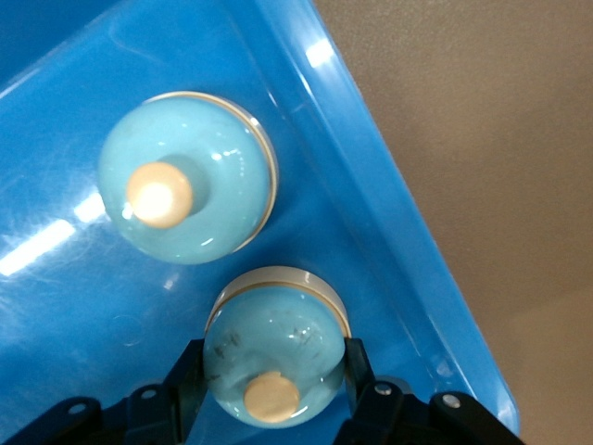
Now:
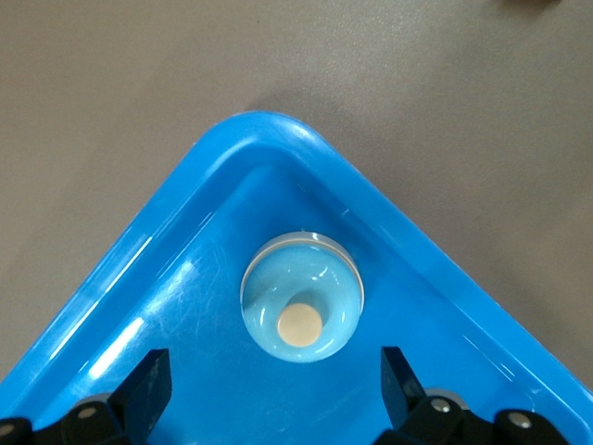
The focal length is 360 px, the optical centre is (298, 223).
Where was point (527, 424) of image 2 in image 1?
on the gripper
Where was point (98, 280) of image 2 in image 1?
out of view
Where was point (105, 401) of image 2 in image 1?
on the gripper
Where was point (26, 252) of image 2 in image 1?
out of view
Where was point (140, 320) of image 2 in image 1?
out of view
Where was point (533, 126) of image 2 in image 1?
[552, 36]
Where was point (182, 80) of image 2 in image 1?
out of view
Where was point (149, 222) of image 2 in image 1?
out of view
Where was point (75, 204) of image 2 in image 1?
out of view
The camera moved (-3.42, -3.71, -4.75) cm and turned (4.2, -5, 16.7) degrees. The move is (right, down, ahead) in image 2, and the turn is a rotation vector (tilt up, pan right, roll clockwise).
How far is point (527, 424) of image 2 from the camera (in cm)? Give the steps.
Same point in image 1: it moves with the camera, so can't triangulate
Depth by eye ~ 9.3 cm
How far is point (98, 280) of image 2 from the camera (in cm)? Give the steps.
Same point in image 1: out of view, so can't triangulate
Depth by eye ~ 16.0 cm
